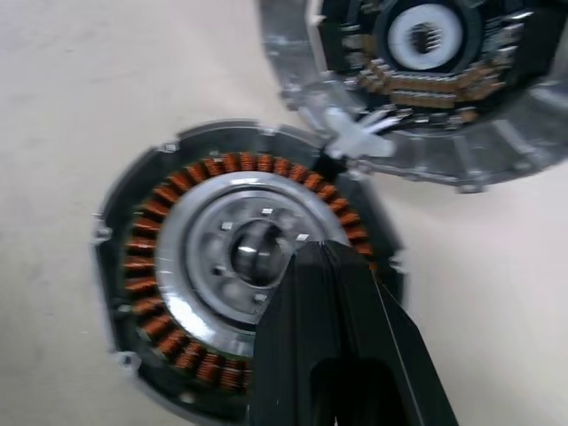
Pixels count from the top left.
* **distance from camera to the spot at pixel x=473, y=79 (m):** 0.093
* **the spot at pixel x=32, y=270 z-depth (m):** 0.114
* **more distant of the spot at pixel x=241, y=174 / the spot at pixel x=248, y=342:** spot at pixel x=241, y=174
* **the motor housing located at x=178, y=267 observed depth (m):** 0.104
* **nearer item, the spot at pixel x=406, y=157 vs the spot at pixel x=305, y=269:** spot at pixel x=305, y=269
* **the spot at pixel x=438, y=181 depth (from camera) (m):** 0.114
